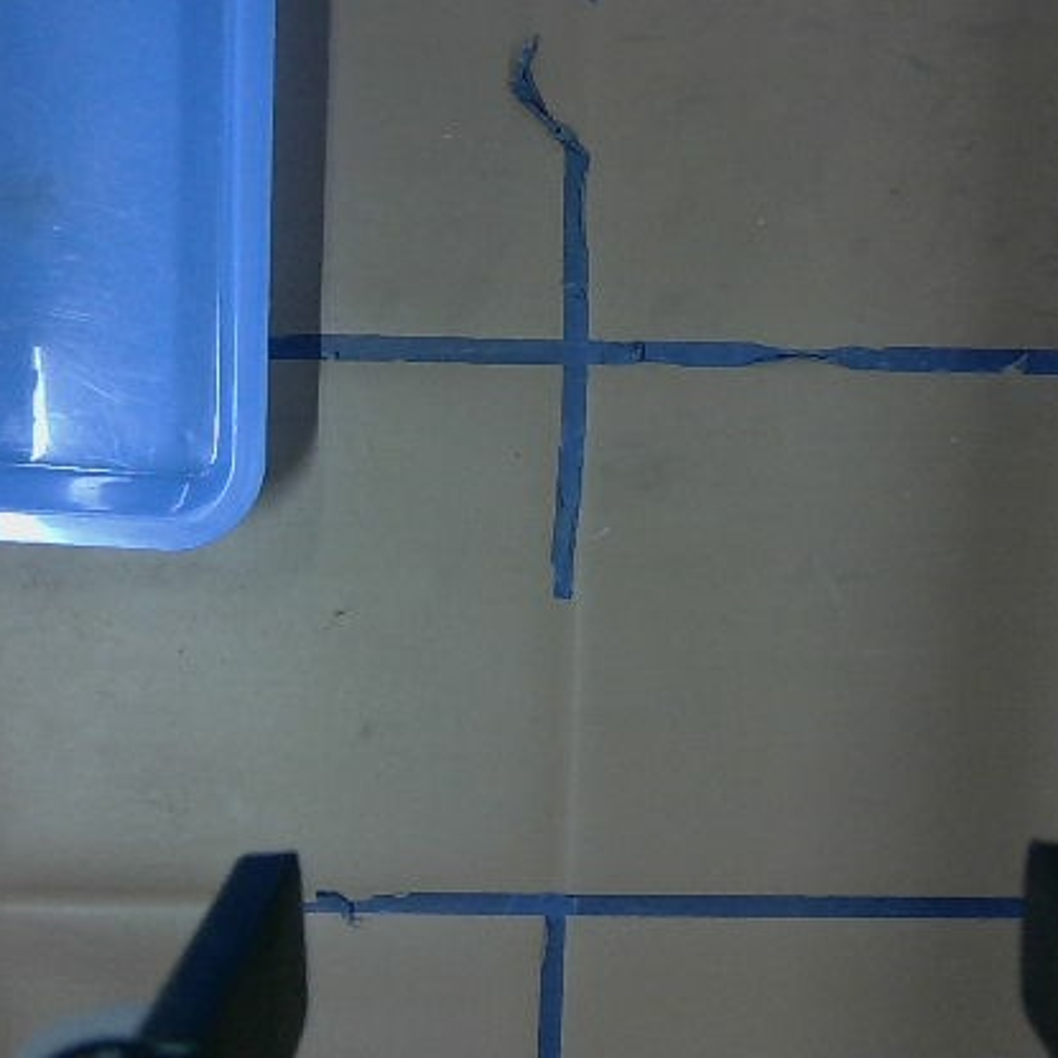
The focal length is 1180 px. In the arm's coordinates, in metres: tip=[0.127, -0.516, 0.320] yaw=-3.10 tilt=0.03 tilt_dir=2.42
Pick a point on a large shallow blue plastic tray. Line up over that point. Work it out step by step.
Large shallow blue plastic tray: pixel (16, 24)
Where the gripper would land: (585, 500)
Error right in the image ~ -0.211 m
Error up in the image ~ 0.188 m
Image right, in the arm's axes = (cos(yaw), sin(yaw)) = (cos(-3.10), sin(-3.10)) = (-0.999, -0.042)
Image up, in the arm's axes = (-sin(yaw), cos(yaw)) = (0.042, -0.999)
Move = error right * image right + error up * image up = -0.211 * (-0.999, -0.042) + 0.188 * (0.042, -0.999) = (0.219, -0.179) m
Goal = tip + move = (0.127, -0.516) + (0.219, -0.179) = (0.346, -0.695) m
Distance to move = sqrt(0.219**2 + (-0.179)**2) = 0.283 m
Lined up already (within 0.02 m)? 0.283 >= 0.02, so no
